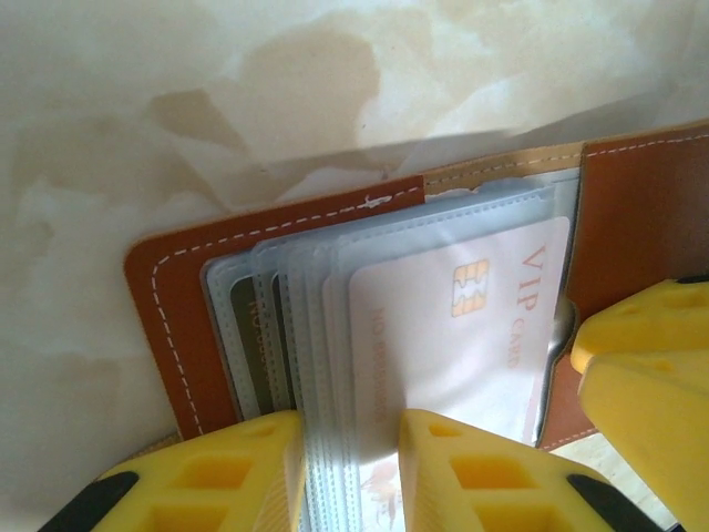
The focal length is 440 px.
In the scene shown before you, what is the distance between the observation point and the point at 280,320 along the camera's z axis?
0.08 metres

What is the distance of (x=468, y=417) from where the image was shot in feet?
0.34

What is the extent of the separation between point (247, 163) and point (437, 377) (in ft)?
0.19

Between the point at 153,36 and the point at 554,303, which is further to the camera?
the point at 554,303

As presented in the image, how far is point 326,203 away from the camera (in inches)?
3.13

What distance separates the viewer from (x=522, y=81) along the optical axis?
9.6 centimetres

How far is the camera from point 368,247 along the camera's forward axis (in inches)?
3.03

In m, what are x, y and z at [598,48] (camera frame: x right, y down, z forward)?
(0.060, -0.053, 0.102)

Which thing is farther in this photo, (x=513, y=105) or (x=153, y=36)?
(x=513, y=105)

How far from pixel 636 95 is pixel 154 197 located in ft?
0.40

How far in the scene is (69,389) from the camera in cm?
7.5

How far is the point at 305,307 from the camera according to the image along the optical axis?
0.255ft

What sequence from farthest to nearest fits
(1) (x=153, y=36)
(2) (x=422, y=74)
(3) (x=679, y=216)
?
(3) (x=679, y=216) → (2) (x=422, y=74) → (1) (x=153, y=36)

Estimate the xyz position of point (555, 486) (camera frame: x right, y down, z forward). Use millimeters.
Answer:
(29, 30, 60)

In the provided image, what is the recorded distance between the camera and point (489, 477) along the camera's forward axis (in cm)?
7.2

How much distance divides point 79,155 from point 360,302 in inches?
1.97

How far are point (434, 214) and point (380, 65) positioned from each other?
29mm
